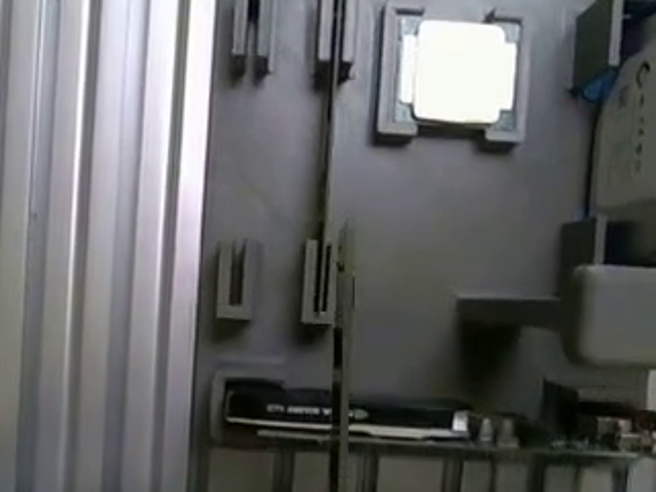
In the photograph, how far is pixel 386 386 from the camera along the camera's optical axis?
1.190ft

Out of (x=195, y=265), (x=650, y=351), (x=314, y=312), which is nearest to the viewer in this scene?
(x=650, y=351)

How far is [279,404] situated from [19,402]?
0.138 m

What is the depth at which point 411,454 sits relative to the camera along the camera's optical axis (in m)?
0.369

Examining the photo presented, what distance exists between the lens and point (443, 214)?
372 mm

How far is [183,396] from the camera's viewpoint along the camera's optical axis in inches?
14.16

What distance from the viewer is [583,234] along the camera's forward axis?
353 millimetres

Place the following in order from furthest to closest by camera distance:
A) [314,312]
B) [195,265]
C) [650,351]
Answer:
1. [195,265]
2. [314,312]
3. [650,351]

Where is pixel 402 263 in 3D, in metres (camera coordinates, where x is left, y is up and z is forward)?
(-0.033, -0.009, 0.369)

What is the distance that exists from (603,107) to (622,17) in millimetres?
39

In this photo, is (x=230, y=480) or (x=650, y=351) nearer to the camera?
(x=650, y=351)

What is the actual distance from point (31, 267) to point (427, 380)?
186mm

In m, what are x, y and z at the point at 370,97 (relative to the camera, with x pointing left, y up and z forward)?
(-0.018, 0.065, 0.373)

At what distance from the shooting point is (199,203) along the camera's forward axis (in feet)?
1.205

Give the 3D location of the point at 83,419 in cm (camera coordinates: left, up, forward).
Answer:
(11.1, -7.9, 35.4)

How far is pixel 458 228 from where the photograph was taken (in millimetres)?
373

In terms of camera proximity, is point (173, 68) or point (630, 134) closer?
point (630, 134)

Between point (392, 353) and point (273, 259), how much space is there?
68 mm

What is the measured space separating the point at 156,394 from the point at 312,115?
14.4 centimetres

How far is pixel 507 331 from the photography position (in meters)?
0.371

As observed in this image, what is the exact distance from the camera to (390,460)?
14.47 inches

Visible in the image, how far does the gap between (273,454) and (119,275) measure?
0.107 metres

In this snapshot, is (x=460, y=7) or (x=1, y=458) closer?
(x=1, y=458)
